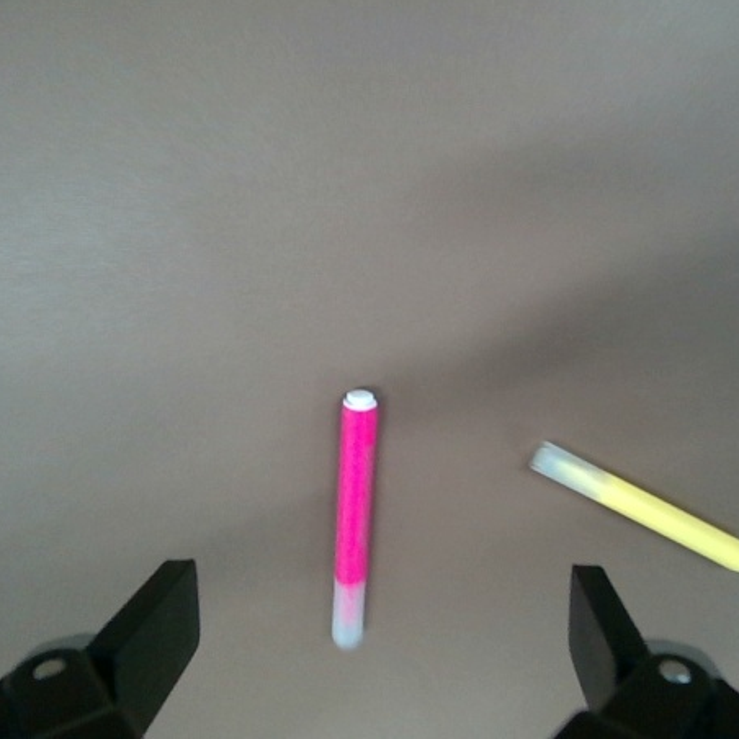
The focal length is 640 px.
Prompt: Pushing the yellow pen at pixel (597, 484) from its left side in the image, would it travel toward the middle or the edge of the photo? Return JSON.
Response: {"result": "the edge"}

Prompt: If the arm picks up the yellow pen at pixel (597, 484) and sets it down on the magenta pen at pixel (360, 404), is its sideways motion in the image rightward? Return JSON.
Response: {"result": "no"}

